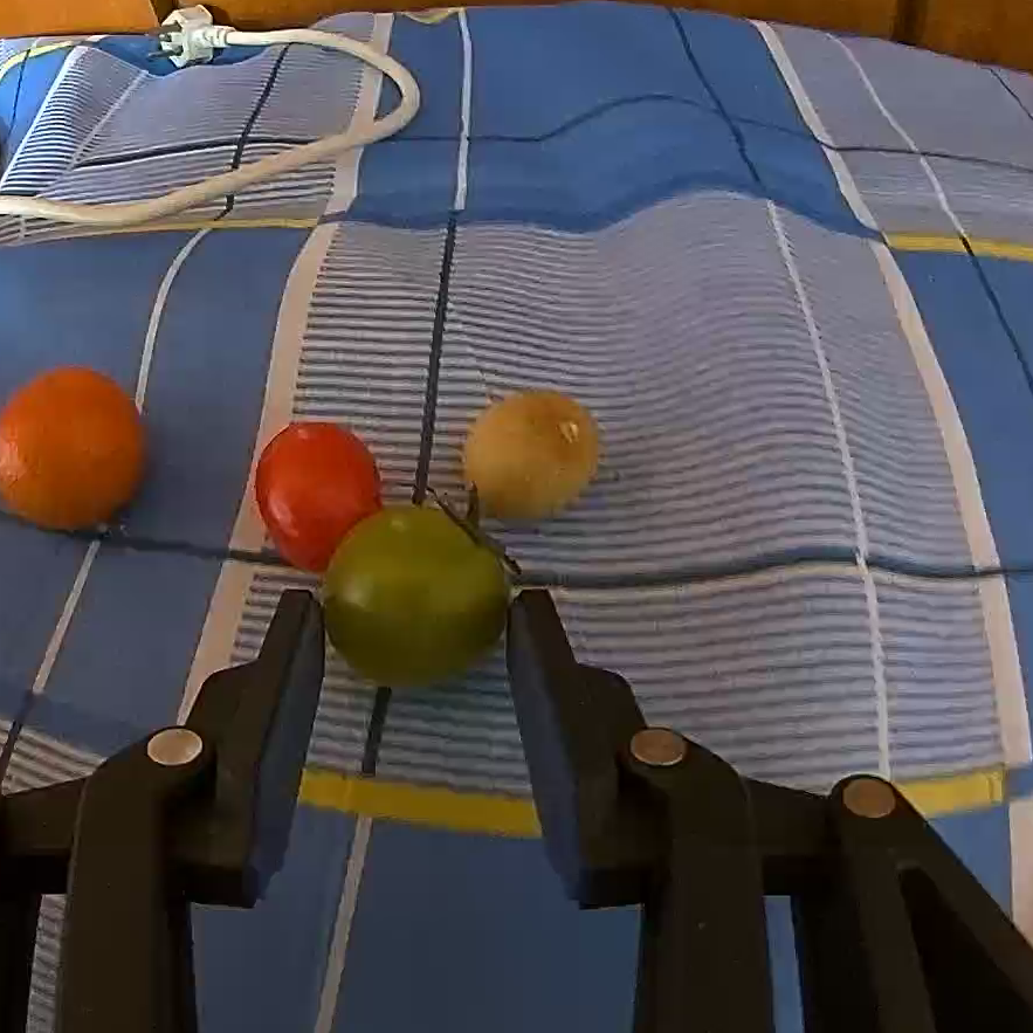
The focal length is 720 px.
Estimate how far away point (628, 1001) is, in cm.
8.4
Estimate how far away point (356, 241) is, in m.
0.20
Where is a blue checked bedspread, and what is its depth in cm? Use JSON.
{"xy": [840, 421], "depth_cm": 14.2}
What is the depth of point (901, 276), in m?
0.17
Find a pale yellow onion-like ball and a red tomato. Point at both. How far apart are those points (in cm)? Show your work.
Pale yellow onion-like ball: at (532, 453), depth ≈ 13.5 cm
Red tomato: at (316, 494), depth ≈ 13.6 cm
Difference across the image ≈ 4.2 cm
Depth difference = 13.6 - 13.5 = 0.1 cm
Straight-line distance = √(difference across the image² + depth difference²) = √(4.2² + 0.1²) = 4.2 cm
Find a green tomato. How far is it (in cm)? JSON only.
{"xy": [415, 591], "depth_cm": 11.2}
